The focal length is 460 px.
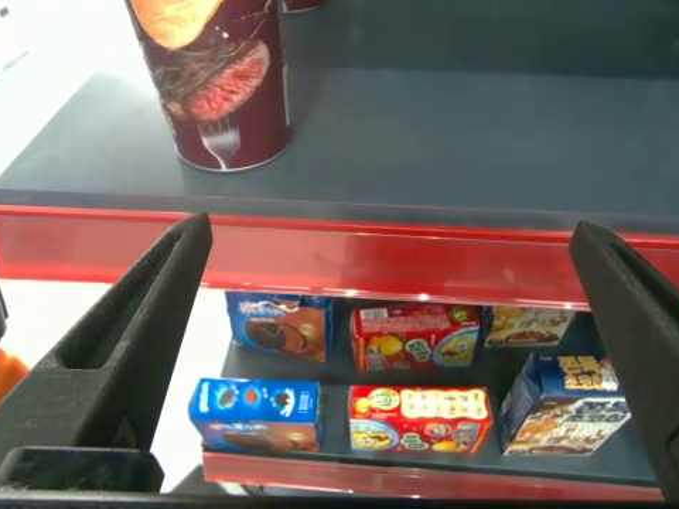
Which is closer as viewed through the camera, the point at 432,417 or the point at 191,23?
the point at 191,23

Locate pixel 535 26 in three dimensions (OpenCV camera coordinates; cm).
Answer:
(14.7, -17.1, 34.2)

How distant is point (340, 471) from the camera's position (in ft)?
1.502

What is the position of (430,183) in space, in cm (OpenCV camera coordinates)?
(4.5, -3.5, 22.5)

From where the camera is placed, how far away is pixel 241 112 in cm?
21.3

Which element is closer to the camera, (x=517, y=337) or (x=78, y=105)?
(x=78, y=105)

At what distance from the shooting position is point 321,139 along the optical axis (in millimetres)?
249

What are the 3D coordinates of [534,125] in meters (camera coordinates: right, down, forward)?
(0.109, -0.073, 0.257)

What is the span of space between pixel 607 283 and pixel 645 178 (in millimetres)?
160

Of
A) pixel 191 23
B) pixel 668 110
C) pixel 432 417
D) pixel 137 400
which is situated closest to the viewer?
pixel 137 400

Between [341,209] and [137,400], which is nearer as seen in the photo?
[137,400]

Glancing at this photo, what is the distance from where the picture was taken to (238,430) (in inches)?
17.17

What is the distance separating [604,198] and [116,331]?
8.55 inches

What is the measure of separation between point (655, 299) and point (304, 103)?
0.720 ft

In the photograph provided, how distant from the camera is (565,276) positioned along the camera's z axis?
21.3cm

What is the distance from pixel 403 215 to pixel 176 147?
12.7cm

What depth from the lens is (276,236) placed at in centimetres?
21.6

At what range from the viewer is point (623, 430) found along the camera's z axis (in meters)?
0.463

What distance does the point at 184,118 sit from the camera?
21.5 centimetres

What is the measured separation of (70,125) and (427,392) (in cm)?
35.8

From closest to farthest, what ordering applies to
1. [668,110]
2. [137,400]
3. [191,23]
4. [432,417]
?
[137,400], [191,23], [668,110], [432,417]

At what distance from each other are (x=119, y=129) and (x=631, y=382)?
0.864 feet

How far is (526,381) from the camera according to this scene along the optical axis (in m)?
0.403
